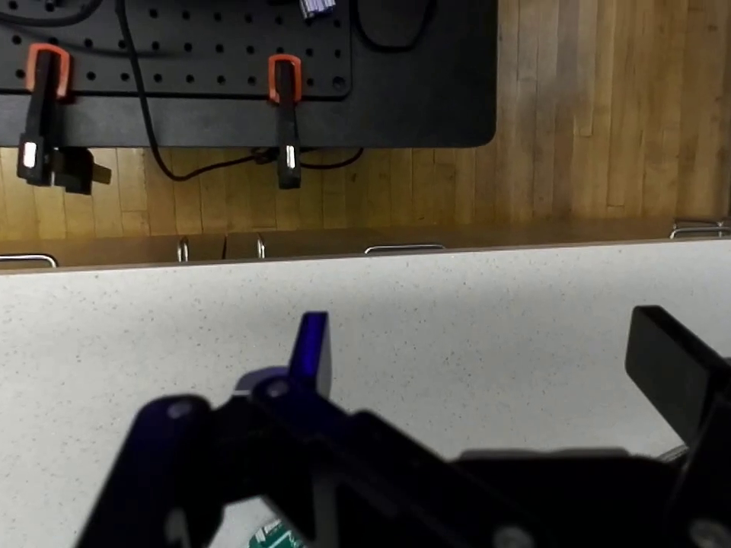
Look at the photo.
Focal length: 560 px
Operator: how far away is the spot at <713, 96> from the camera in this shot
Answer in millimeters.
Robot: Around 1501 mm.
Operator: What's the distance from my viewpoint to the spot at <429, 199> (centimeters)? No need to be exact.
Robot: 136 cm.
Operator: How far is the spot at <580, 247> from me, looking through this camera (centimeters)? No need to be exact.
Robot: The depth is 58 cm.
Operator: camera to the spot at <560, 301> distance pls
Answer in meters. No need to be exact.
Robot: Around 0.58 m.
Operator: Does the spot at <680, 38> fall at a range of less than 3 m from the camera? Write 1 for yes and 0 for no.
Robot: 1
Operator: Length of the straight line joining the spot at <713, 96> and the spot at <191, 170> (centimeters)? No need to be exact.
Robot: About 137 cm, straight-line.
